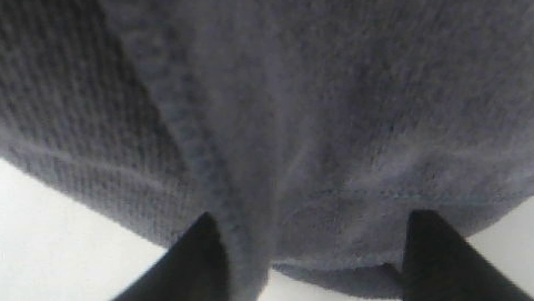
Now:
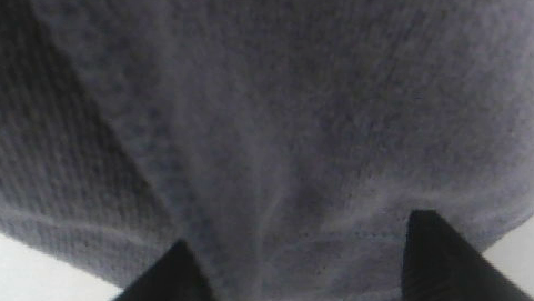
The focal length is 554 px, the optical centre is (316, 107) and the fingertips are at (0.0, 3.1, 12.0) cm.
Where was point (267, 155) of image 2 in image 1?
[294, 104]
